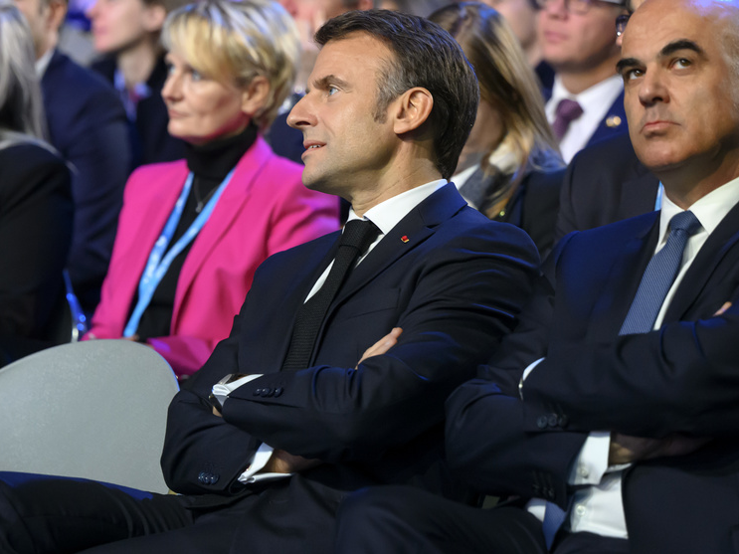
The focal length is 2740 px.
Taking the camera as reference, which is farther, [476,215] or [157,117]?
[157,117]

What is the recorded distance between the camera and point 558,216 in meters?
6.39

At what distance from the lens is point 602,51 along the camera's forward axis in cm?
876

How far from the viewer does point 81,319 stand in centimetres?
786

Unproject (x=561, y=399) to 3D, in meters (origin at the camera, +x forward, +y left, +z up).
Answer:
(4.33, -0.30, -0.19)

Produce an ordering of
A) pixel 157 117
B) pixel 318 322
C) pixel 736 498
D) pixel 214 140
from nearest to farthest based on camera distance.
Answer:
pixel 736 498 → pixel 318 322 → pixel 214 140 → pixel 157 117

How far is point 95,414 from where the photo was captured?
226 inches

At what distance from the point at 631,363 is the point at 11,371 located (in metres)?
2.02

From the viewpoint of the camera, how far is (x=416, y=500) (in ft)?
13.9

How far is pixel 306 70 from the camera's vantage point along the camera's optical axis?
974 cm

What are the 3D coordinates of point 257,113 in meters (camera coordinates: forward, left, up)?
(7.71, 0.32, 0.46)

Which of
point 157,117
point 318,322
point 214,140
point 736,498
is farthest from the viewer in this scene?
point 157,117

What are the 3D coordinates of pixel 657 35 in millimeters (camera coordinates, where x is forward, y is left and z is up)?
(4893, -511, 429)

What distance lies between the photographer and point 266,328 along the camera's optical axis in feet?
17.4

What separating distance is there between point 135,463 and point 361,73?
96 centimetres

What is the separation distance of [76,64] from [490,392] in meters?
5.98

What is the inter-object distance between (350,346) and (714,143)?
0.77m

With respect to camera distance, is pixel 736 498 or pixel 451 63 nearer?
pixel 736 498

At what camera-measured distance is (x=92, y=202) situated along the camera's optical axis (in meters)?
9.74

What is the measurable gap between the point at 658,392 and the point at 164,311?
137 inches

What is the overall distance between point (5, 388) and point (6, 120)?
2495mm

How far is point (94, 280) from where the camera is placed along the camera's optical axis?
31.6 feet

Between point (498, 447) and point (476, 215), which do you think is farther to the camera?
point (476, 215)
